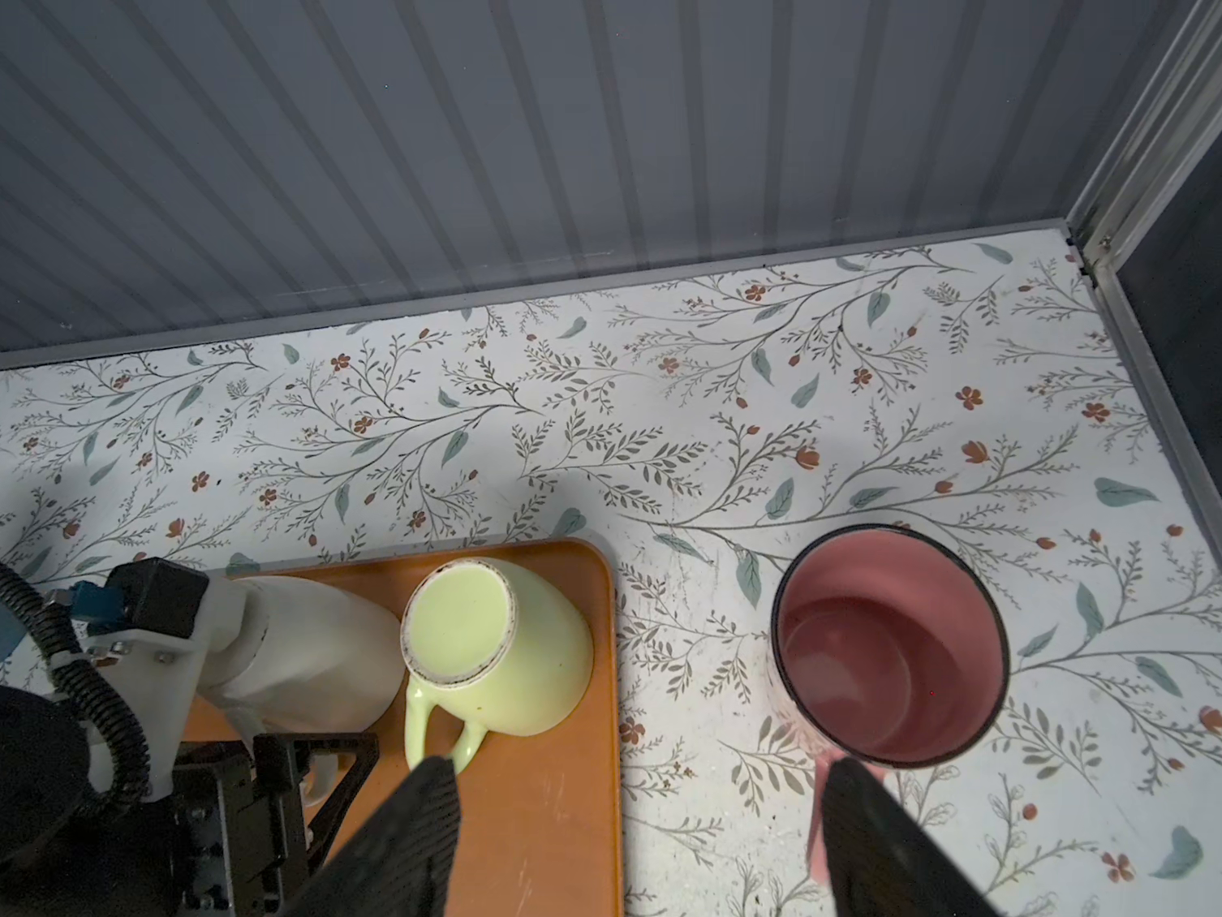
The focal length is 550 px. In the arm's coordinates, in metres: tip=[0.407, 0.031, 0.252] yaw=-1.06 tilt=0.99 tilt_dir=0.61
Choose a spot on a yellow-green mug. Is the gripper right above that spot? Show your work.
Yellow-green mug: at (496, 649)
Going straight down, the gripper lands at: (713, 804)
Error right in the image ≈ -0.089 m
Error up in the image ≈ 0.056 m
Image right, in the arm's axes = (cos(yaw), sin(yaw)) = (cos(-1.06), sin(-1.06)) = (0.489, -0.872)
Image up, in the arm's axes = (-sin(yaw), cos(yaw)) = (0.872, 0.489)
Move = error right × image right + error up × image up = -0.089 × (0.489, -0.872) + 0.056 × (0.872, 0.489) = (0.005, 0.105) m
Goal = tip + move = (0.407, 0.031) + (0.005, 0.105) = (0.412, 0.136) m
Length of the move = √(0.005² + 0.105²) = 0.105 m
Lined up (within 0.02 m)? 0.105 ≥ 0.02, so no
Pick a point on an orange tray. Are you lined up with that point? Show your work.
Orange tray: at (547, 841)
Going straight down, the gripper lands at: (713, 804)
Error right in the image ≈ -0.091 m
Error up in the image ≈ -0.018 m
Image right, in the arm's axes = (cos(yaw), sin(yaw)) = (cos(-1.06), sin(-1.06)) = (0.489, -0.872)
Image up, in the arm's axes = (-sin(yaw), cos(yaw)) = (0.872, 0.489)
Move = error right × image right + error up × image up = -0.091 × (0.489, -0.872) + (-0.018) × (0.872, 0.489) = (-0.060, 0.071) m
Goal = tip + move = (0.407, 0.031) + (-0.060, 0.071) = (0.347, 0.102) m
Length of the move = √((-0.060)² + 0.071²) = 0.093 m
Lined up (within 0.02 m)? 0.093 ≥ 0.02, so no
